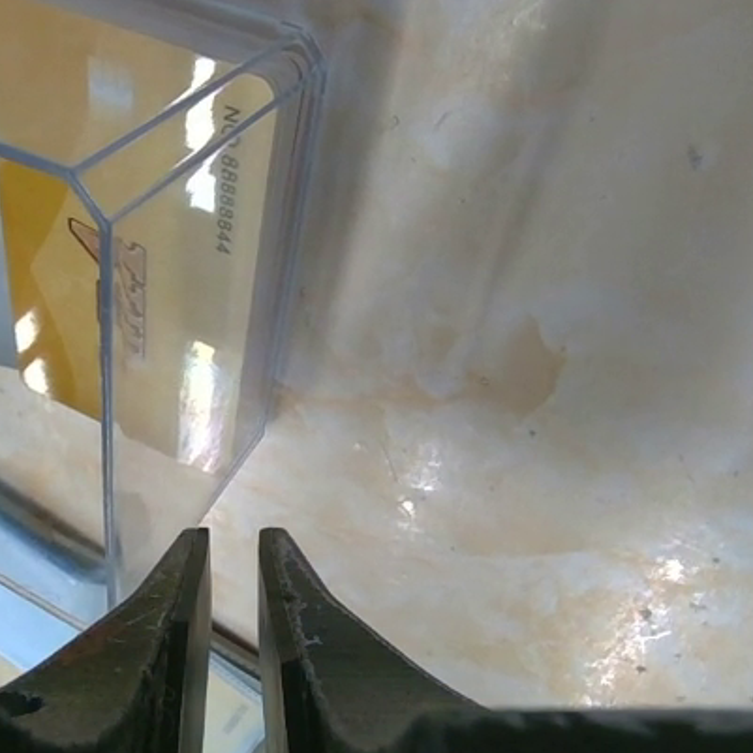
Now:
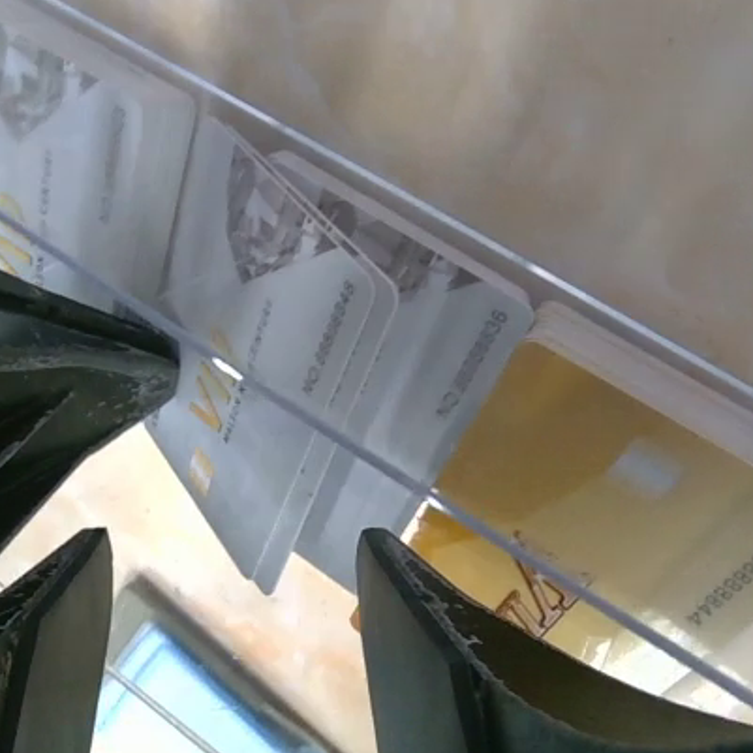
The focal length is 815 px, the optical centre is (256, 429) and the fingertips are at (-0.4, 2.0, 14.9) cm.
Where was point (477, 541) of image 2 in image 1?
[51, 240]
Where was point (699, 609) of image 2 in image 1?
[219, 237]
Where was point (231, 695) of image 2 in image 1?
[20, 528]
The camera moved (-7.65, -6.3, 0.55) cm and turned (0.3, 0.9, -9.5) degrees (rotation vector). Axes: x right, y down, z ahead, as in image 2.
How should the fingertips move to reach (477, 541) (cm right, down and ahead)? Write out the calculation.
In image 1: (51, 240)
Lens distortion: small
Corrected for the turn = (51, 240) rotated by (-0.3, -0.9, 9.5) degrees = (71, 211)
Disparity in x = 71 - 477 = -406 px
Pixels from centre = 71 - 256 = -185 px
Depth = (focal length · move right - pixels from centre · move ahead) / disparity = (815 · (-7.65) - (-185) · 0.55) / (-406) = (-6234.75 - (-101.75)) / (-406) = -6133 / (-406) = 15.1 cm
Right of the camera = (x - centre x) · depth / focal length = (477 - 256) · 15.1 / 815 = 4.1 cm
Down from the camera = (y - centre y) · depth / focal length = (541 - 429) · 15.1 / 815 = 2.1 cm
Offset = (right, down, depth) - fingertips = (4.1, 2.1, 15.1) - (-0.4, 2.0, 14.9) = (4.5, 0.1, 0.2) cm
Between the fingers? maybe
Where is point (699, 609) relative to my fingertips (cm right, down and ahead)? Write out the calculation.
In image 1: (219, 237)
Lens distortion: small
Corrected for the turn = (219, 237) rotated by (-0.3, -0.9, 9.5) degrees = (238, 237)
Disparity in x = 238 - 699 = -461 px
Pixels from centre = 238 - 256 = -18 px
Depth = (focal length · move right - pixels from centre · move ahead) / disparity = (815 · (-7.65) - (-18) · 0.55) / (-461) = (-6234.75 - (-9.9)) / (-461) = -6224.85 / (-461) = 13.5 cm
Right of the camera = (x - centre x) · depth / focal length = (699 - 256) · 13.5 / 815 = 7.3 cm
Down from the camera = (y - centre y) · depth / focal length = (609 - 429) · 13.5 / 815 = 3.0 cm
Offset = (right, down, depth) - fingertips = (7.3, 3.0, 13.5) - (-0.4, 2.0, 14.9) = (7.7, 1.0, -1.4) cm
Between the fingers? no
